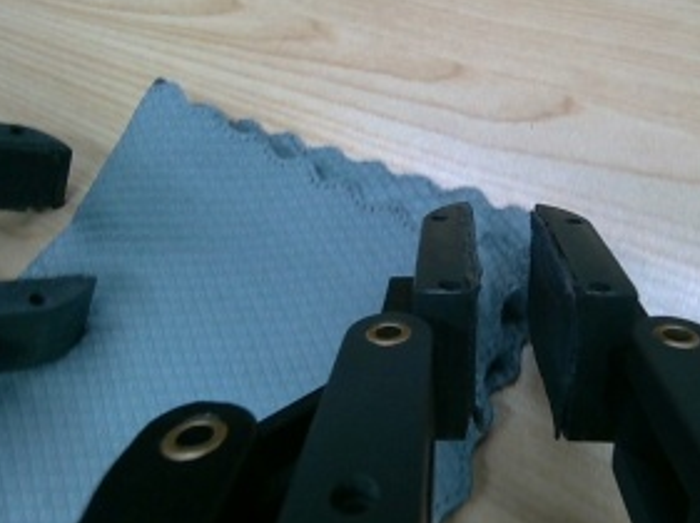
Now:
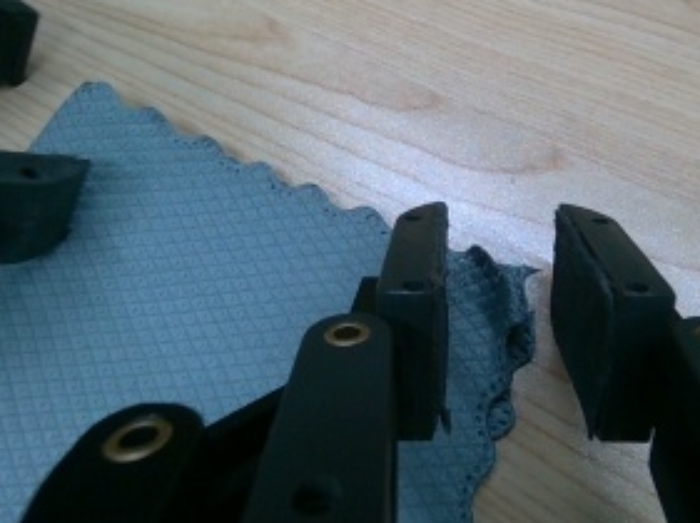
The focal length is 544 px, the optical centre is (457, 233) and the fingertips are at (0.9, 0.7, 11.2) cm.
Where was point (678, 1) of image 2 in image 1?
out of view
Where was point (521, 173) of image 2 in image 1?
[539, 119]
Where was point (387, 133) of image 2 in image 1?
[420, 99]
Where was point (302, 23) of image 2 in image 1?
[341, 20]
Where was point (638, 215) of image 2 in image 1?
[644, 143]
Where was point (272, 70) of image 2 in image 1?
[319, 61]
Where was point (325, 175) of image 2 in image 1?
[368, 139]
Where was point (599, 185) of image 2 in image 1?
[607, 123]
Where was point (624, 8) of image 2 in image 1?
out of view
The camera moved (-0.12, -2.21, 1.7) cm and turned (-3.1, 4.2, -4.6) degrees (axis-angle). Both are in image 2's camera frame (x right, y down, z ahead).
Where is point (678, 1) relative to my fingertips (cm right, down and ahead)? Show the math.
In image 1: out of view, so can't triangulate
Depth by eye ≈ 14.3 cm
Right of the camera = (x − centre x) × depth / focal length = (678 − 457) × 14.3 / 544 = 5.8 cm
Down from the camera = (y − centre y) × depth / focal length = (1 − 233) × 14.3 / 544 = -6.1 cm
From the fingertips = (right, down, depth) − fingertips = (5.8, -6.1, 14.3) − (0.9, 0.7, 11.2) = (4.9, -6.8, 3.1) cm
Between the fingers? no
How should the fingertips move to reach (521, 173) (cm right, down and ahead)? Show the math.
In image 1: (539, 119)
Lens distortion: small
Without the rotation = (539, 119) rotated by (3.1, -4.2, 4.6) degrees = (509, 94)
Shift in y = 94 − 173 = -79 px
Pixels from centre = 94 − 233 = -139 px
Depth = (focal length × move down − pixels from centre × move ahead) / shift = (544 × (-2.21) − (-139) × 1.7) / (-79) = (-1202.24 − (-236.3)) / (-79) = -965.94 / (-79) = 12.2 cm
Right of the camera = (x − centre x) × depth / focal length = (521 − 457) × 12.2 / 544 = 1.4 cm
Down from the camera = (y − centre y) × depth / focal length = (173 − 233) × 12.2 / 544 = -1.3 cm
From the fingertips = (right, down, depth) − fingertips = (1.4, -1.3, 12.2) − (0.9, 0.7, 11.2) = (0.5, -2.0, 1.0) cm
Between the fingers? no
